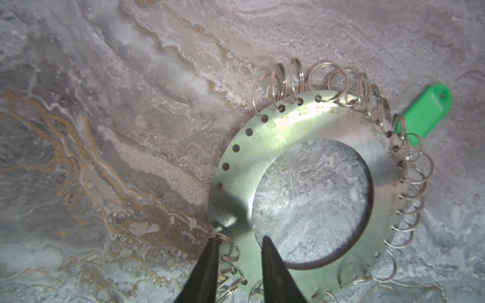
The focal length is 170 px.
[INFO] offset from gripper axis to the green-tagged key: 13.6 cm to the right; 5.9 cm up
[INFO] distance from camera to the green-tagged key: 11.9 cm
